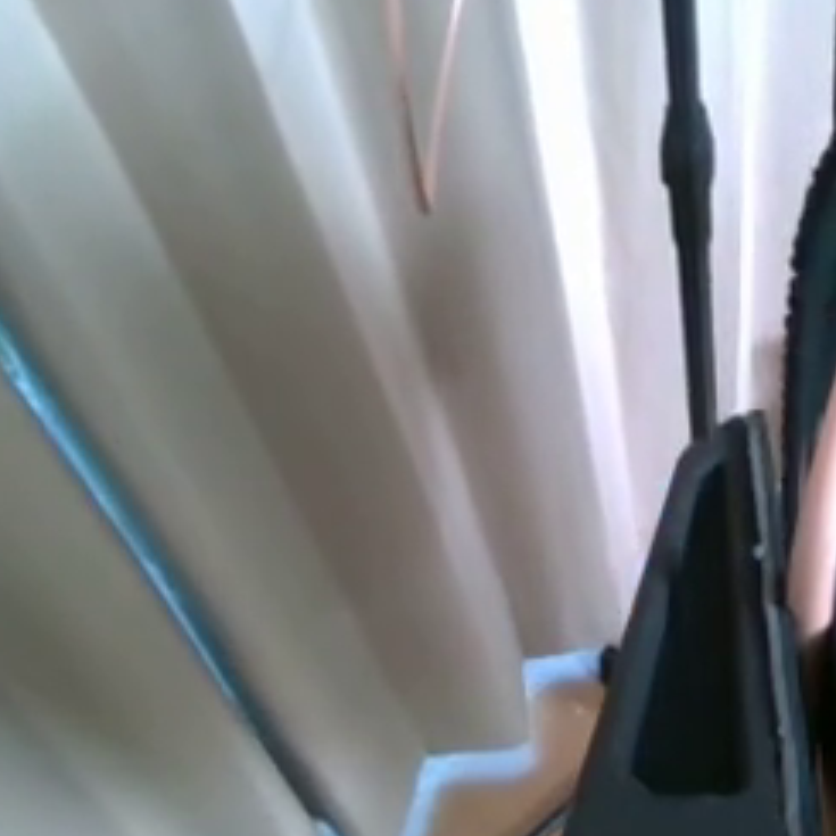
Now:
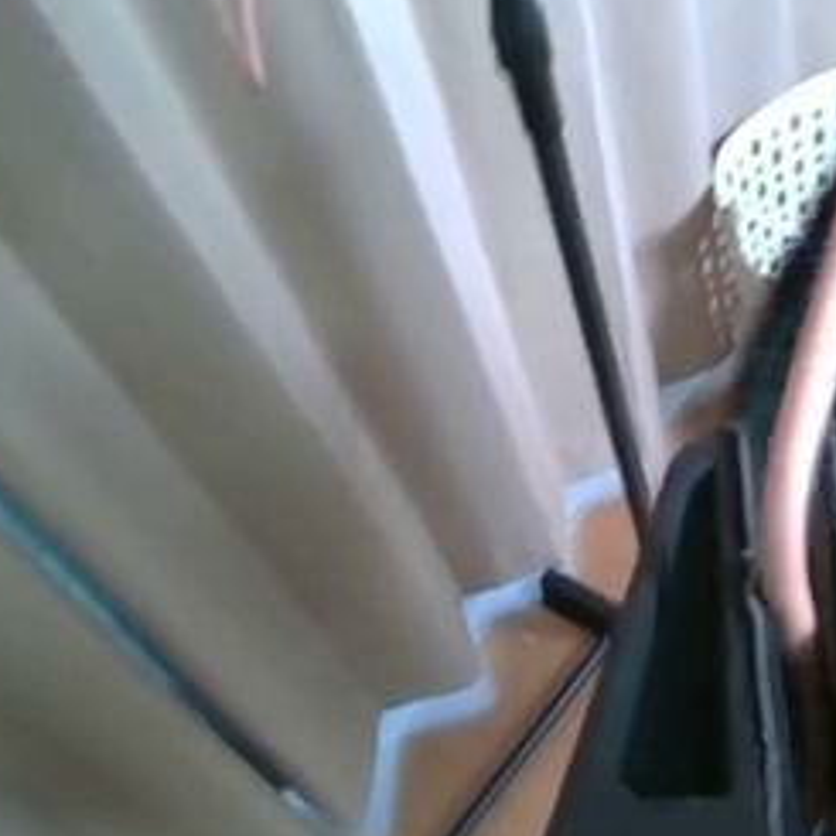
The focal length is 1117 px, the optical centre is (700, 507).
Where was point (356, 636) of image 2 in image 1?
[417, 681]
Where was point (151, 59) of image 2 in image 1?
[341, 120]
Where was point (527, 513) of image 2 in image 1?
[602, 592]
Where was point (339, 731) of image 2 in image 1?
[383, 772]
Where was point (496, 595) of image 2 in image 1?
[555, 662]
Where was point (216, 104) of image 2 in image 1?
[391, 167]
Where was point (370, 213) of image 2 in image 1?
[511, 286]
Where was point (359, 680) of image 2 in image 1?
[411, 725]
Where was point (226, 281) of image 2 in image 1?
[367, 330]
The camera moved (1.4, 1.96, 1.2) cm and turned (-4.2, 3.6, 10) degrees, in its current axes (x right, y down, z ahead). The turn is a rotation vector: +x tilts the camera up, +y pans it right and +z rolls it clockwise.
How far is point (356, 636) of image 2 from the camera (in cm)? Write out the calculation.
Same point in image 1: (417, 681)
Lens distortion: small
Without the rotation = (417, 681) rotated by (4.2, -3.6, -10) degrees = (373, 653)
Parallax in x = 373 - 356 = 17 px
Pixels from centre = 373 - 700 = -327 px
Depth = (focal length * move right - pixels from centre * move ahead) / parallax = (1117 * 1.4 - (-327) * 1.2) / 17 = (1563.8 - (-392.4)) / 17 = 1956.2 / 17 = 115.1 cm
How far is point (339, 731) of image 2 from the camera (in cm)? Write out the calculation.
Same point in image 1: (383, 772)
Lens distortion: small
Without the rotation = (383, 772) rotated by (4.2, -3.6, -10) degrees = (356, 748)
Parallax in x = 356 - 339 = 17 px
Pixels from centre = 356 - 700 = -344 px
Depth = (focal length * move right - pixels from centre * move ahead) / parallax = (1117 * 1.4 - (-344) * 1.2) / 17 = (1563.8 - (-412.8)) / 17 = 1976.6 / 17 = 116.3 cm
